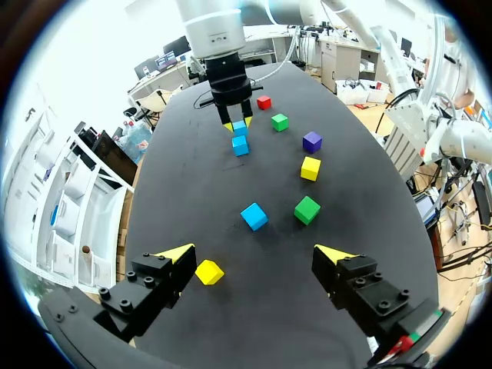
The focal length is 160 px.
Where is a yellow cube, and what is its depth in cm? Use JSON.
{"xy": [310, 169], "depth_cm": 27.7}
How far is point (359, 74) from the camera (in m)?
1.448
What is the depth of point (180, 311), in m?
0.212
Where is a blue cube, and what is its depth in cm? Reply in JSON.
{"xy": [255, 217], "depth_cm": 25.4}
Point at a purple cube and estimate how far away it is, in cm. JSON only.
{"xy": [311, 141], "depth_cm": 30.8}
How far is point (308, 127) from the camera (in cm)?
37.2
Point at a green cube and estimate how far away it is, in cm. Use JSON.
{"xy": [306, 211], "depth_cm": 24.2}
